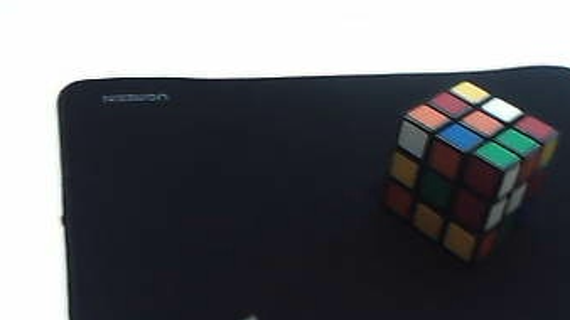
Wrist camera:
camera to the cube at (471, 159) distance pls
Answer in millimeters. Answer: The cube at (471, 159) sits about 348 mm away.
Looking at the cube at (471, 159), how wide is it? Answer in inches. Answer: About 2.9 in, judging by the image.
